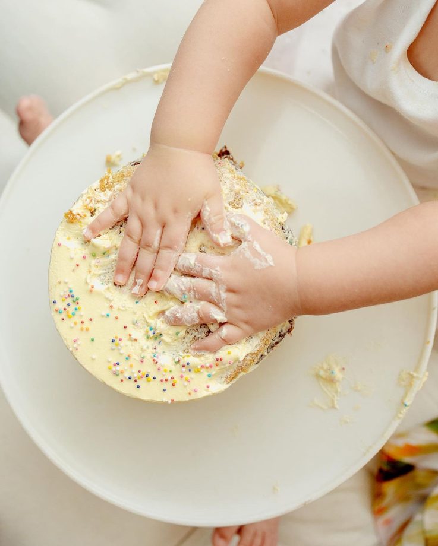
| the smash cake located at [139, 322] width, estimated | 15 cm. |
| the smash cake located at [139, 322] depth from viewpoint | 47 cm. |
